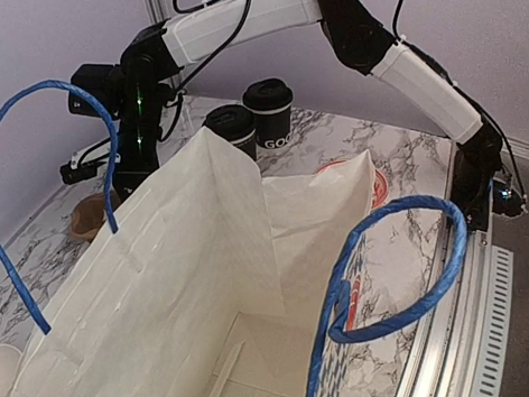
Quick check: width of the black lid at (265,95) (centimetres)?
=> 8.4
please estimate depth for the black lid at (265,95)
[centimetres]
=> 61.2
